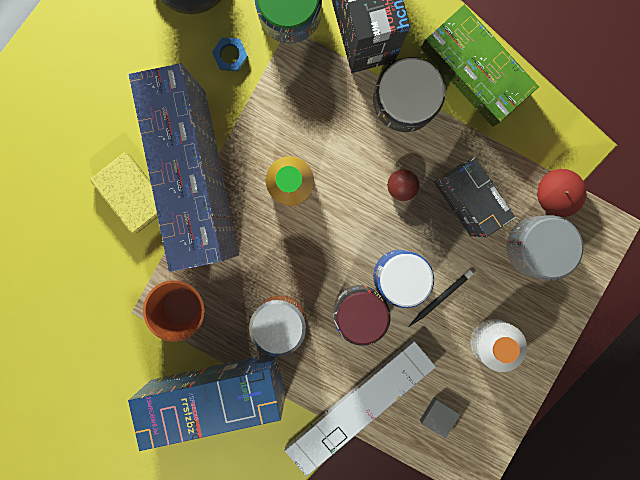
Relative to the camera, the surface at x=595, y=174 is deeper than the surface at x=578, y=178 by 85 cm.
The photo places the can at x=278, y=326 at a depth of 156 cm.
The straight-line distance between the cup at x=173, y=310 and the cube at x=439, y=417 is 36 cm.
